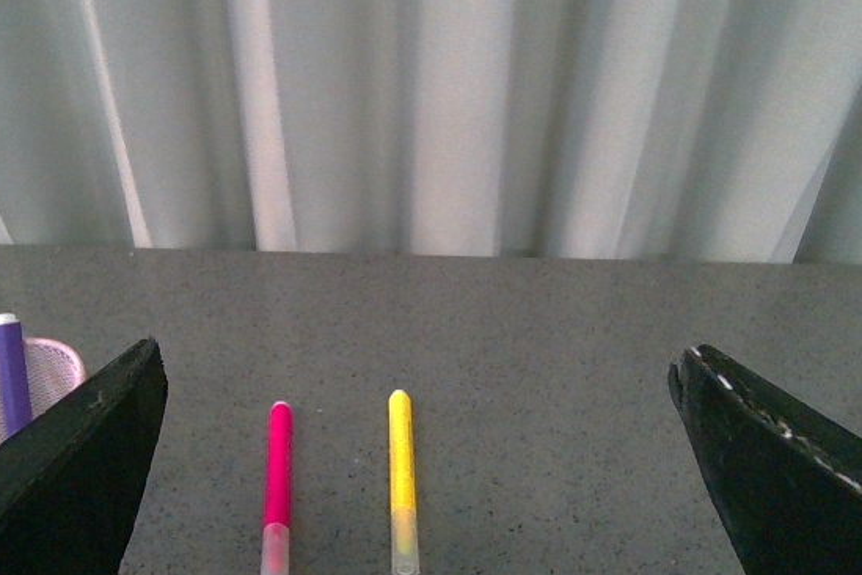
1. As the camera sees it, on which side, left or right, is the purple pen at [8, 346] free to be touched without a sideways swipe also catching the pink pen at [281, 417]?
Left
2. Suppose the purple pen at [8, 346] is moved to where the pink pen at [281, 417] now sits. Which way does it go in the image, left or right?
Right
